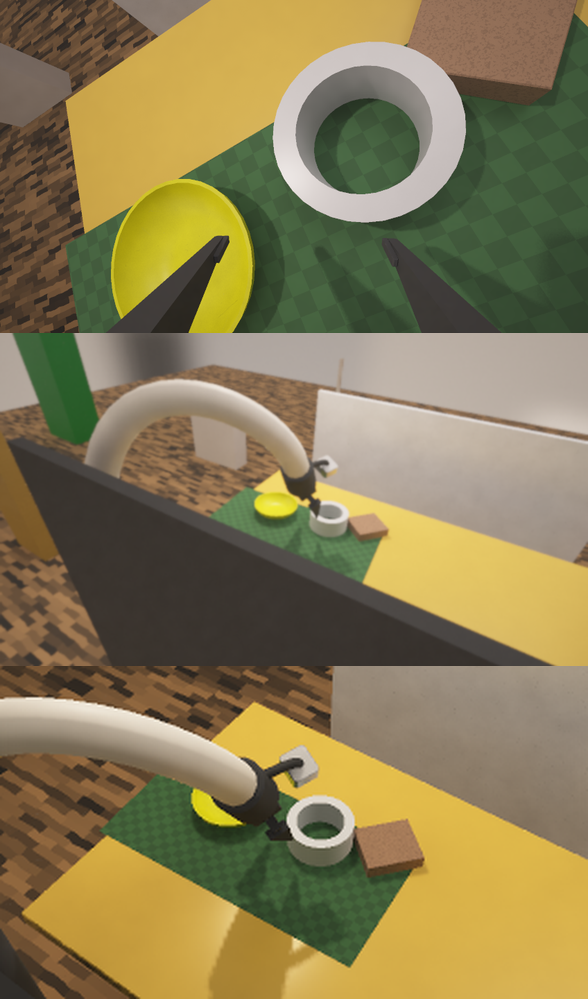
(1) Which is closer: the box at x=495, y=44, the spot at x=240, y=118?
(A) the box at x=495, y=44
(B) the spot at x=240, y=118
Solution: (A)
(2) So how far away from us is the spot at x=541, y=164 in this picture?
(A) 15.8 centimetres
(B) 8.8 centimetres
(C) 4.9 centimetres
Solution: (A)
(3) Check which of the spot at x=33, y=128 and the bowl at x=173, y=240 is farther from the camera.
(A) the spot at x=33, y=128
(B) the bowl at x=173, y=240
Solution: (A)
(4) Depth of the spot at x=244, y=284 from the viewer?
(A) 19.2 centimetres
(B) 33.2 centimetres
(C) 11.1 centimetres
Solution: (A)
